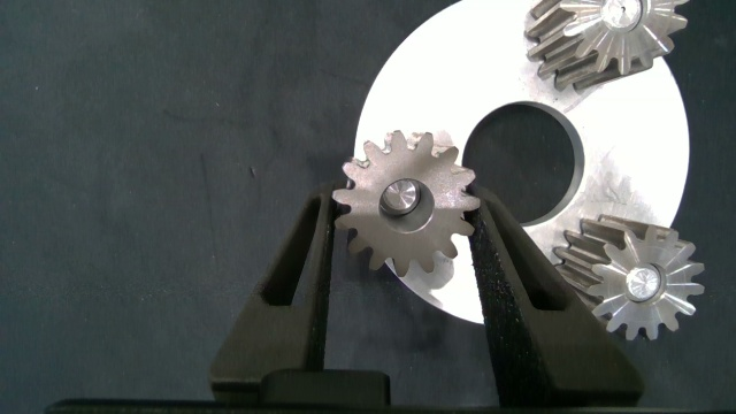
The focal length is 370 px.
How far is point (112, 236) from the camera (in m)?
0.159
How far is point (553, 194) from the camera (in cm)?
15.8
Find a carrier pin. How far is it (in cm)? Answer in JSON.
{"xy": [405, 197], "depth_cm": 12.4}
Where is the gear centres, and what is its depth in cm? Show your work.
Position in the image: (644, 276)
Edges: (627, 286), (660, 282)
Size in pixels = sqrt((660 - 627)^2 + (286 - 282)^2) = 33 px
Physical size ≈ 1.1 cm
Distance = focal length * physical size / size in pixels = 370 * 1.1 / 33 = 12.3 cm
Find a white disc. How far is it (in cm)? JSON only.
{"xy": [644, 150], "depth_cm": 15.2}
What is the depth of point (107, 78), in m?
0.152
